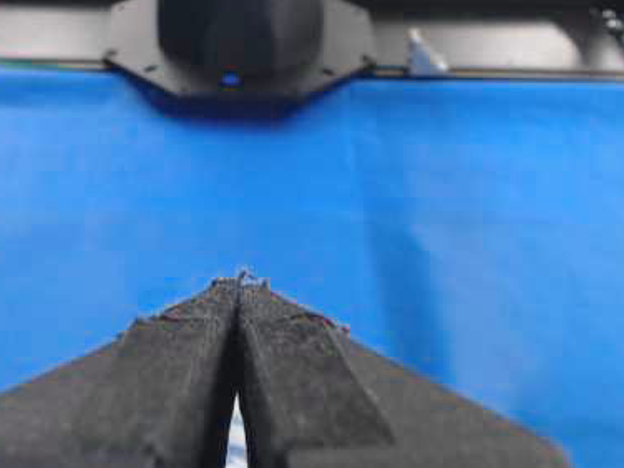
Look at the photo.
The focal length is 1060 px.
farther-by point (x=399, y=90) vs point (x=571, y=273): 162 mm.
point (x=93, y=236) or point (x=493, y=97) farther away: Point (x=493, y=97).
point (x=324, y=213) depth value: 683 mm.
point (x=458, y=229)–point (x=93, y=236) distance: 231 mm.
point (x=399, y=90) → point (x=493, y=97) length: 70 mm.
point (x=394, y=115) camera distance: 786 mm.
